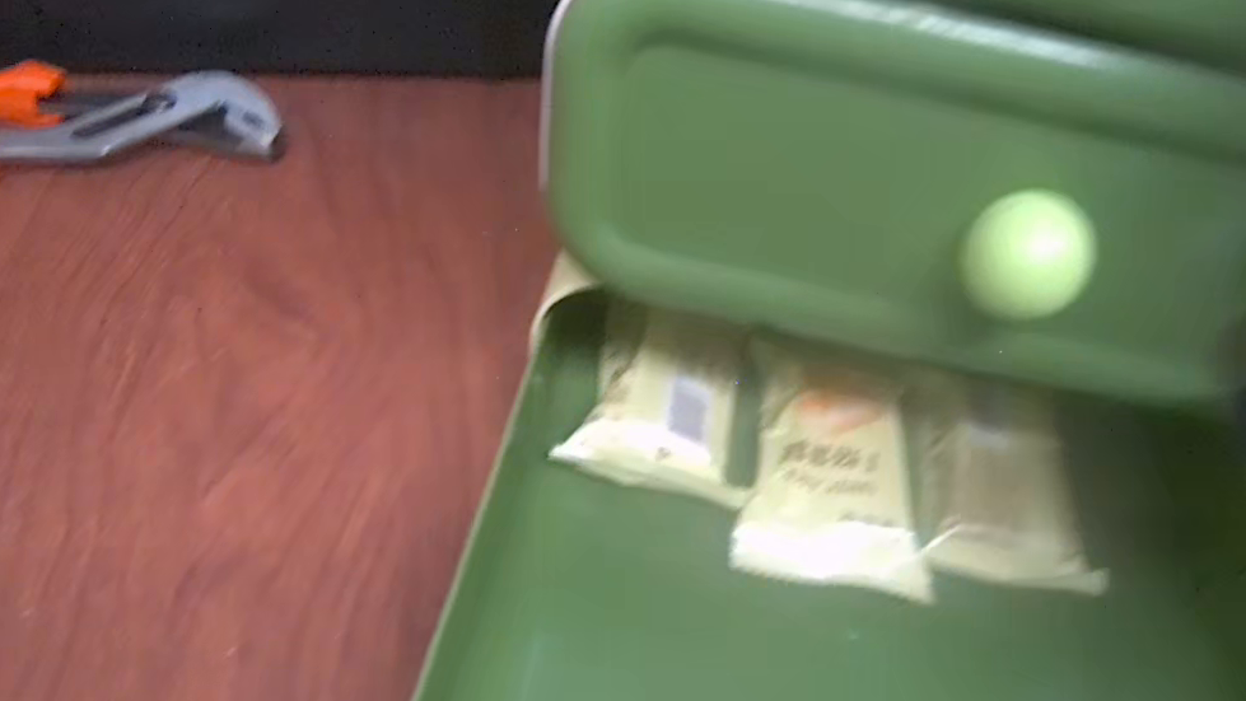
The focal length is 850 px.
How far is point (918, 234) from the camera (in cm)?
17.5
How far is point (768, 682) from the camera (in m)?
0.212
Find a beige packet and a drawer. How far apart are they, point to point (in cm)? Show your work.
Beige packet: pixel (826, 527), depth ≈ 23.4 cm
Drawer: pixel (801, 134), depth ≈ 16.4 cm
Offset in the image plane ≈ 8.7 cm
Depth offset = 23.4 - 16.4 = 7.0 cm
Distance = sqrt(offset in the image plane^2 + depth offset^2) = sqrt(8.7^2 + 7.0^2) = 11.2 cm
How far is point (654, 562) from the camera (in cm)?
23.1
